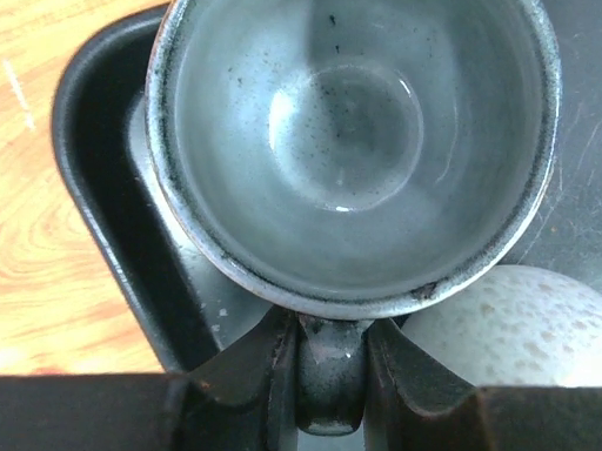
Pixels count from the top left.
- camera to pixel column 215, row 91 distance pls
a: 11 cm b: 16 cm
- a
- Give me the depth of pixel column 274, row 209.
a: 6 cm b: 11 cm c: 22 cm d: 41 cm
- b
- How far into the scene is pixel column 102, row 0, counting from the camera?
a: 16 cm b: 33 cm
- a
